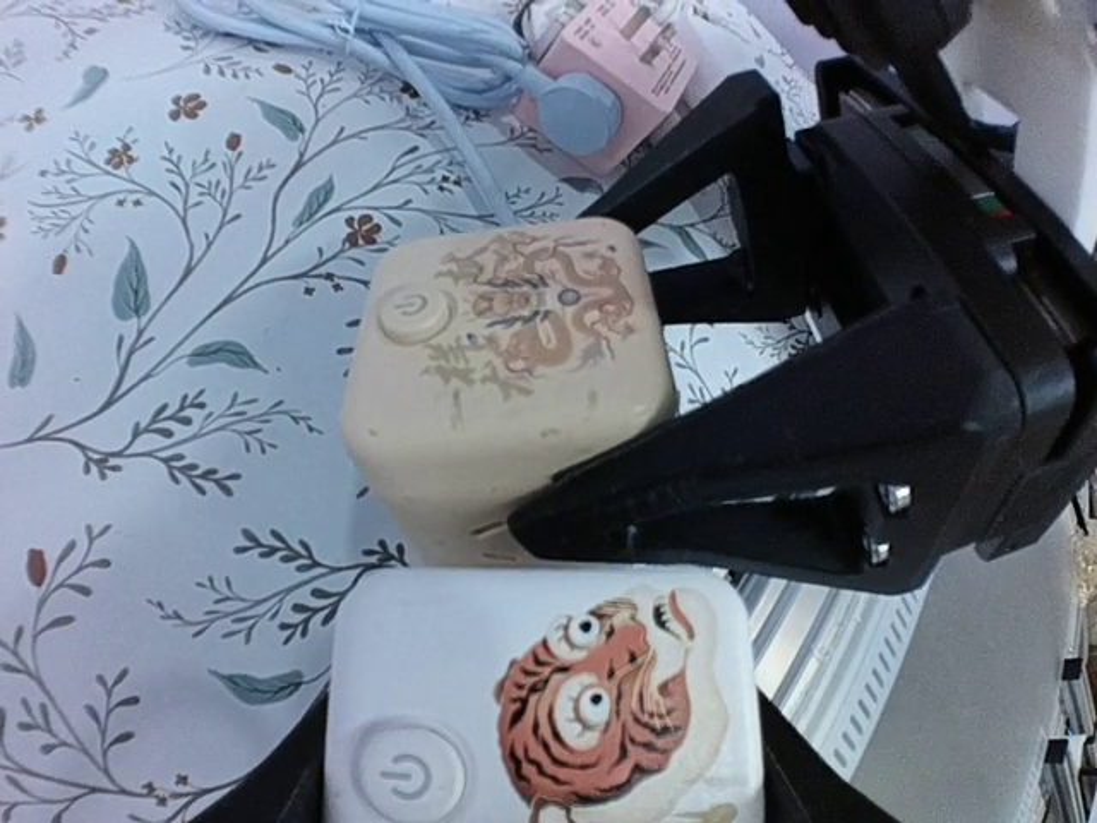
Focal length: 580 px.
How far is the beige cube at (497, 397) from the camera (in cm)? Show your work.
Actual size ≈ 5.3 cm
Opposite edges: (343, 417), (671, 375)
Size in the image = √((671 − 343)² + (417 − 375)²) = 331 px
Distance = focal length × actual size ÷ size in the image = 580 × 5.3 ÷ 331 = 9.3 cm
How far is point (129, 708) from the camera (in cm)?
12.5
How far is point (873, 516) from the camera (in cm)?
8.3
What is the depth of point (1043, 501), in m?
0.071
